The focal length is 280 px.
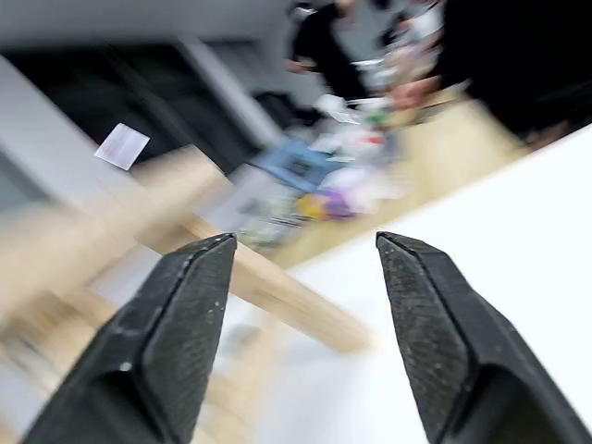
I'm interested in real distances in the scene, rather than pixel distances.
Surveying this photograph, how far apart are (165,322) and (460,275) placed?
67 mm

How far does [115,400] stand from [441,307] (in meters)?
0.068

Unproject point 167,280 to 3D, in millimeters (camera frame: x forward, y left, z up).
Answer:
(65, 31, -11)

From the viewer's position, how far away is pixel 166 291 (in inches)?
2.43

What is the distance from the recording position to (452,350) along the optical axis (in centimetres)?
5.7

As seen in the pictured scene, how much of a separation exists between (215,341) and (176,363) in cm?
2.6

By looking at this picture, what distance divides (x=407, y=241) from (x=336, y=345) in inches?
9.62

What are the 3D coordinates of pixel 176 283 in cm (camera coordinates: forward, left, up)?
(6.3, 2.8, -1.2)

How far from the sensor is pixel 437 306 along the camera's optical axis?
61mm

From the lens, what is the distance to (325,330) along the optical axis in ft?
0.927

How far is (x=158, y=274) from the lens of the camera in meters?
0.068

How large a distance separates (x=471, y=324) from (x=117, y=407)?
71 mm

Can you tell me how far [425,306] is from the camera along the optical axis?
0.218ft

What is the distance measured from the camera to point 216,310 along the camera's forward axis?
87 millimetres

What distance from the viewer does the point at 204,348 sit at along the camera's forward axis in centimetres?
7.7

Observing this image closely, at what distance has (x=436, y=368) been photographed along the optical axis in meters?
0.064

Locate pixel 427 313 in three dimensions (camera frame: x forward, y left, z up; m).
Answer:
(0.065, -0.029, -0.019)

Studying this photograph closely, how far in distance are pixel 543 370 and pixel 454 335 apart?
0.017m
